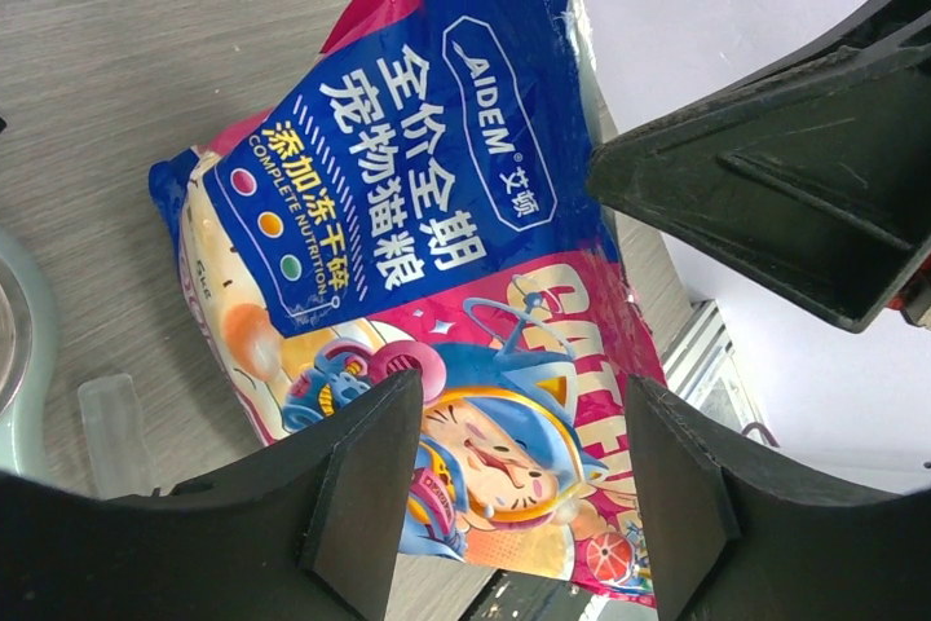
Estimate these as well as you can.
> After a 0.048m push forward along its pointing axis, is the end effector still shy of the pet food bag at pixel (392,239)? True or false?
True
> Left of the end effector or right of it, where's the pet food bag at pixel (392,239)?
Left
